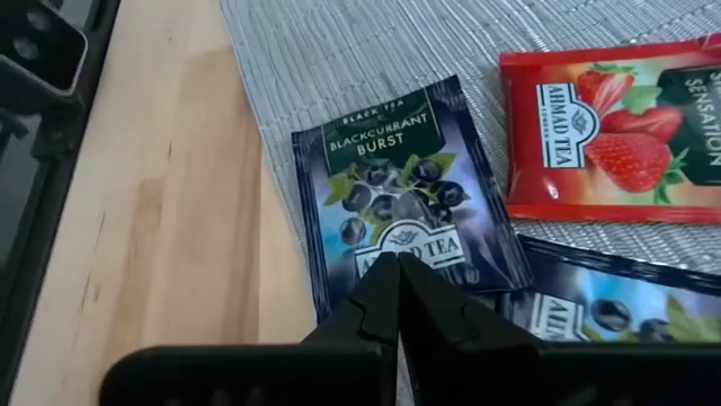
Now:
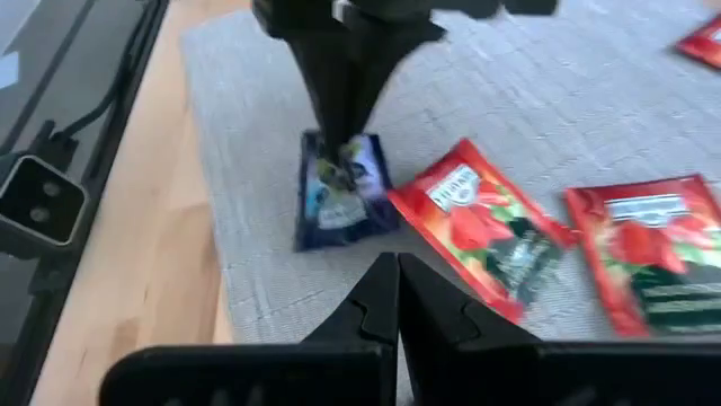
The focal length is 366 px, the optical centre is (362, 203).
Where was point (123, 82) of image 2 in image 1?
out of view
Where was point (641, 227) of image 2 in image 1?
out of view
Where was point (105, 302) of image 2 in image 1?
[120, 162]
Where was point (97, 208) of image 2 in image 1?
[102, 61]
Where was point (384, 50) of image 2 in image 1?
out of view
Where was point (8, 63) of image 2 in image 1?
out of view
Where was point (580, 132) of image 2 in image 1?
out of view
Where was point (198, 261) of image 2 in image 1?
[231, 109]
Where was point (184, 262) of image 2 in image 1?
[212, 112]
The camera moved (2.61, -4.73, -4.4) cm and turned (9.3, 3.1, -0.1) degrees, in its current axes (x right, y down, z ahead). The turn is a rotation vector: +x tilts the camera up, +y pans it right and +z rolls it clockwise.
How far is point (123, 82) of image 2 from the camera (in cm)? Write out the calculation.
Same point in image 1: out of view, so can't triangulate
Depth by eye ≈ 31.0 cm
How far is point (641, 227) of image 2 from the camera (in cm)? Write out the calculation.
Same point in image 1: out of view, so can't triangulate
Depth by eye ≈ 17.1 cm
